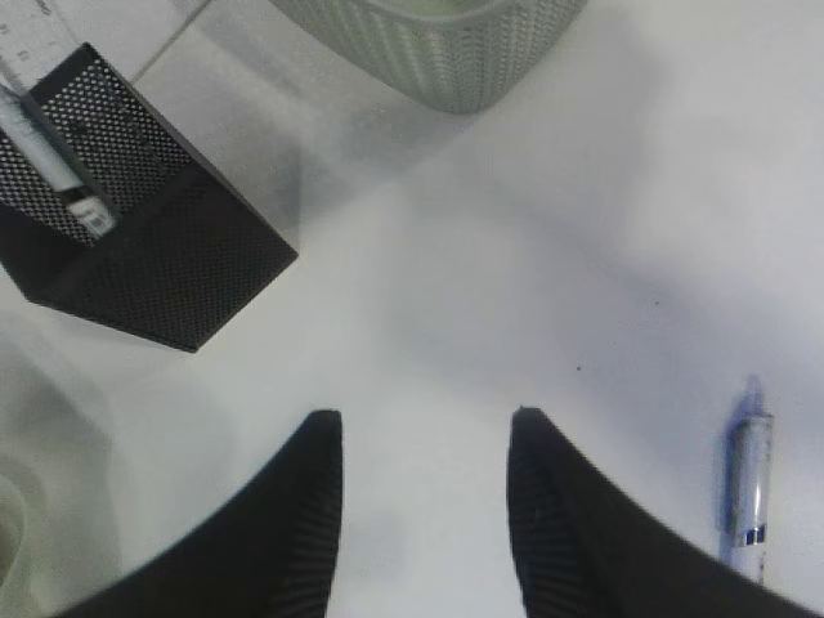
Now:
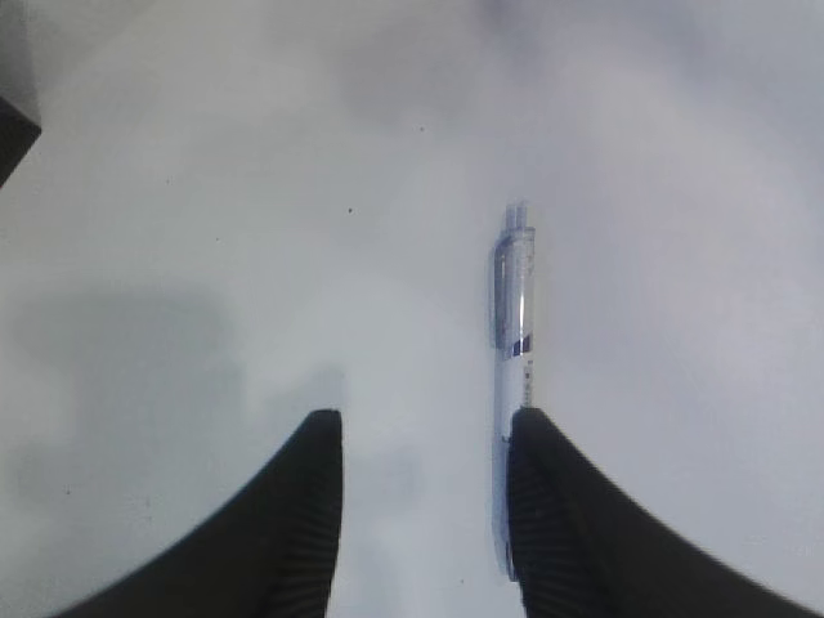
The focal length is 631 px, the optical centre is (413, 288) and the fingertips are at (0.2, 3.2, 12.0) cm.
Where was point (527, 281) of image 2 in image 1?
[764, 468]
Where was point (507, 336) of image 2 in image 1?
[740, 522]
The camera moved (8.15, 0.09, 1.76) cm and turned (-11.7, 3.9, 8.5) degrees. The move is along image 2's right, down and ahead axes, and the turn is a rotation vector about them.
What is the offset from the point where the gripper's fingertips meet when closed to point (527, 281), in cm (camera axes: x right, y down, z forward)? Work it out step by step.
Match in image 1: (764, 468)
Lens distortion: small
With the camera's turn undone = (764, 468) rotated by (11.7, -3.9, -8.5) degrees = (713, 284)
Parallax in x = 713 - 527 = 186 px
Pixels from centre = 713 - 413 = 300 px
Depth = (focal length × move right - pixels from centre × move ahead) / parallax = (631 × 8.15 - 300 × 1.76) / 186 = (5142.65 - 528) / 186 = 4614.65 / 186 = 24.8 cm
Right of the camera = (x - centre x) × depth / focal length = (527 - 413) × 24.8 / 631 = 4.5 cm
Down from the camera = (y - centre y) × depth / focal length = (281 - 288) × 24.8 / 631 = -0.3 cm
From the fingertips = (right, down, depth) - fingertips = (4.5, -0.3, 24.8) - (0.2, 3.2, 12.0) = (4.3, -3.5, 12.8) cm
Is that point where the fingertips would close? no
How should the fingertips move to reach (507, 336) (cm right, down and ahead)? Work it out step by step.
Match in image 1: (740, 522)
Lens distortion: small
With the camera's turn undone = (740, 522) rotated by (11.7, -3.9, -8.5) degrees = (694, 336)
Parallax in x = 694 - 507 = 187 px
Pixels from centre = 694 - 413 = 281 px
Depth = (focal length × move right - pixels from centre × move ahead) / parallax = (631 × 8.15 - 281 × 1.76) / 187 = (5142.65 - 494.56) / 187 = 4648.09 / 187 = 24.9 cm
Right of the camera = (x - centre x) × depth / focal length = (507 - 413) × 24.9 / 631 = 3.7 cm
Down from the camera = (y - centre y) × depth / focal length = (336 - 288) × 24.9 / 631 = 1.9 cm
From the fingertips = (right, down, depth) - fingertips = (3.7, 1.9, 24.9) - (0.2, 3.2, 12.0) = (3.5, -1.3, 12.9) cm
Is that point where the fingertips would close? no
